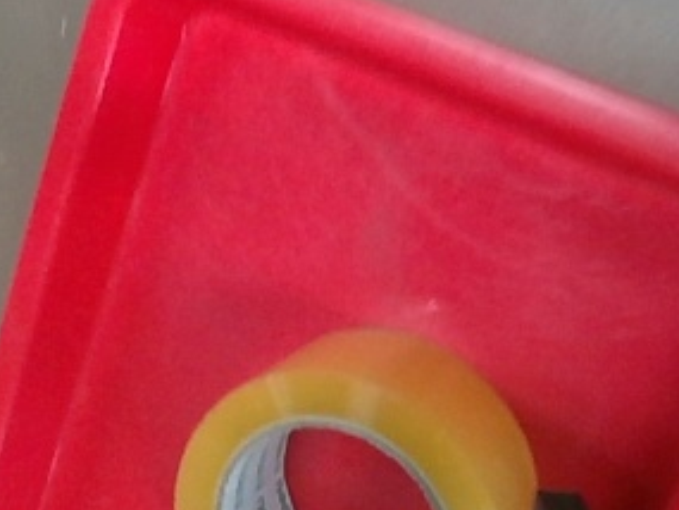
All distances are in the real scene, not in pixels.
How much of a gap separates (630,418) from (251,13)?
0.601ft

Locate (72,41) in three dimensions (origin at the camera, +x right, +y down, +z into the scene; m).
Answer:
(-0.105, -0.084, 0.355)

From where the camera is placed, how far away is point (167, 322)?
360 mm

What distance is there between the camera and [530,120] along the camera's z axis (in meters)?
0.280

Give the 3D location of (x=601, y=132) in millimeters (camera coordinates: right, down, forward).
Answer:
(75, -36, 264)

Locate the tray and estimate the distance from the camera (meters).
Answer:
[349,175], 0.321 meters

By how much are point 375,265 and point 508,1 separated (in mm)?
100

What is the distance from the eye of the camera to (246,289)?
34.5 cm

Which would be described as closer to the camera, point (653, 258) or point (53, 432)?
point (653, 258)

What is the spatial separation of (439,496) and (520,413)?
53mm

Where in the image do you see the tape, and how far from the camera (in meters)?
[384,389], 0.282 meters

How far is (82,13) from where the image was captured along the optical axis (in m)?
0.351

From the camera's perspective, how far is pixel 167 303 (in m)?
0.359

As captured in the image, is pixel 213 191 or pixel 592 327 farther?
pixel 213 191

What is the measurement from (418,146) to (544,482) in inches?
4.75

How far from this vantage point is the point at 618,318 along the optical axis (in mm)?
296

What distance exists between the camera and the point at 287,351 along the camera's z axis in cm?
34.4

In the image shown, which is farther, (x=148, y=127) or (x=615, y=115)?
(x=148, y=127)

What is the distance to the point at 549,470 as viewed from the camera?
0.316m
